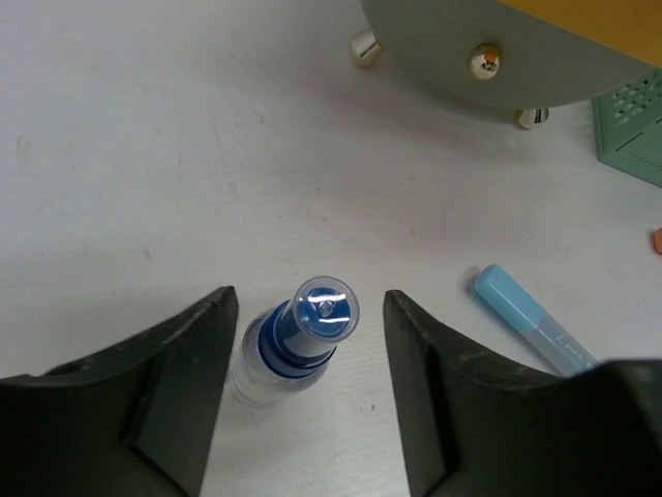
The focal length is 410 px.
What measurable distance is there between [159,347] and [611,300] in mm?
328

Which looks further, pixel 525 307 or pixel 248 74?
pixel 248 74

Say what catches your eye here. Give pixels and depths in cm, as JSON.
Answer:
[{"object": "blue collar", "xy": [276, 353], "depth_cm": 12.4}]

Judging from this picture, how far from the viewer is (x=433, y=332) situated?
9.9 centimetres

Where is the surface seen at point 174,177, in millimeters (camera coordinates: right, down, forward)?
(-90, -45, 245)

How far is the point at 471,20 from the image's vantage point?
0.839 ft

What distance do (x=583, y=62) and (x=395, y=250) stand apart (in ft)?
0.58

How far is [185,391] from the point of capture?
0.314 ft

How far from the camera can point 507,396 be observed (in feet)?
0.16

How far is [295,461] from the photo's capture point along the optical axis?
20.1 centimetres

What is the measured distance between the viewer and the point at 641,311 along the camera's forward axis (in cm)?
30.3

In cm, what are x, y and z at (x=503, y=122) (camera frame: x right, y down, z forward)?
(15.4, -11.1, 34.6)

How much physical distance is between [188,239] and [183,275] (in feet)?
0.07

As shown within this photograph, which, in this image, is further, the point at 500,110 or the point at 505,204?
the point at 500,110

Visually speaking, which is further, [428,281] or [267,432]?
[428,281]

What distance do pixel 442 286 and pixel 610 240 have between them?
16.9cm

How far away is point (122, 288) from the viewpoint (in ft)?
0.69

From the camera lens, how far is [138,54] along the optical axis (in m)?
0.27
